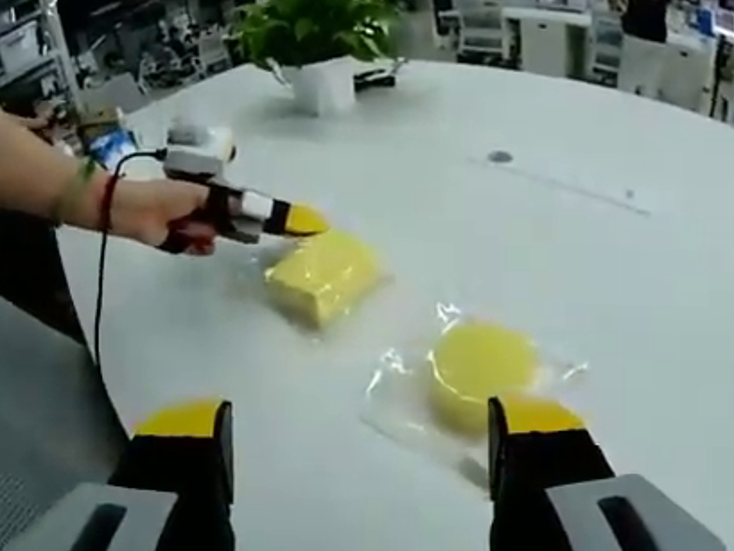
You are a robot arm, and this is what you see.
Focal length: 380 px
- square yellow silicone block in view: true
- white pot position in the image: (323, 90)
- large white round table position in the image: (681, 282)
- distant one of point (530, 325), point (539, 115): point (539, 115)
